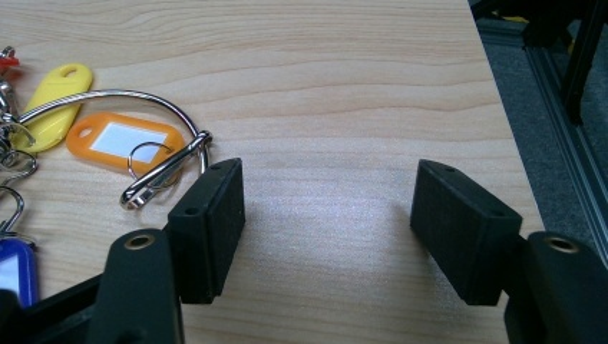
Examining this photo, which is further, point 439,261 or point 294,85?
point 294,85

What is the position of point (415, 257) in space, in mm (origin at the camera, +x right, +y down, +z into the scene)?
(37, 29, 104)

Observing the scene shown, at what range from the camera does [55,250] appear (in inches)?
4.06

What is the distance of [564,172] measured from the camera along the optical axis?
0.798m

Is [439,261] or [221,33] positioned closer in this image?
[439,261]

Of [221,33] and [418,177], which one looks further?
[221,33]

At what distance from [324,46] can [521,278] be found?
0.126 metres

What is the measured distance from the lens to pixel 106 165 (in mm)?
118

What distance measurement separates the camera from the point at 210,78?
14.1cm

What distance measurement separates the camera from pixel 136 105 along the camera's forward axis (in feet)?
0.438

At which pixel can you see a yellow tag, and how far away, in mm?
(63, 121), 123 mm

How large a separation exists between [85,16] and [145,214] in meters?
0.124

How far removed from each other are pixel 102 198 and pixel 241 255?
0.183 feet

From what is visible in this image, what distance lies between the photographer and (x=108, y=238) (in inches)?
4.14

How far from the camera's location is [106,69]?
143 mm

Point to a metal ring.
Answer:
[144, 108]

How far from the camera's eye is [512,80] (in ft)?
3.107

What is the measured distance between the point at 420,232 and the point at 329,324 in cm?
4.1

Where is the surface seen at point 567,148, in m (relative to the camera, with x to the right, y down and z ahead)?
(0.708, -0.063, 0.830)

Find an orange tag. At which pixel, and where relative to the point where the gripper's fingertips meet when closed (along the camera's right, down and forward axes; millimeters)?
[122, 142], offset (-78, -18, 7)
